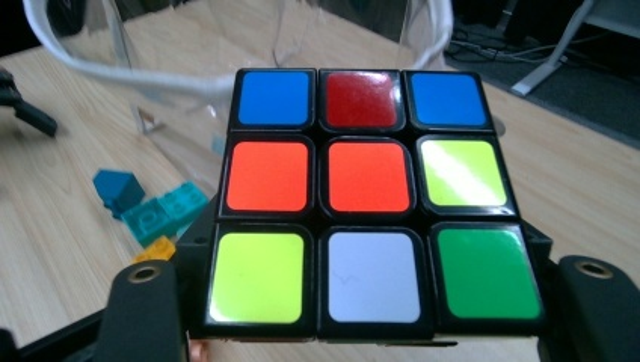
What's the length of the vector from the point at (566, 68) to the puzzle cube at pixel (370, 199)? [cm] 212.6
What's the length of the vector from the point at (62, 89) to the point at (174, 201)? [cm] 28.0
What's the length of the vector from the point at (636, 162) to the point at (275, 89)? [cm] 44.9
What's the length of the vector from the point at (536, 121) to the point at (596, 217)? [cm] 14.1
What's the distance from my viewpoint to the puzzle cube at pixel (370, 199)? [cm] 6.9
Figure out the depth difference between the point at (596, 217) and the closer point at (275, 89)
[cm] 22.3
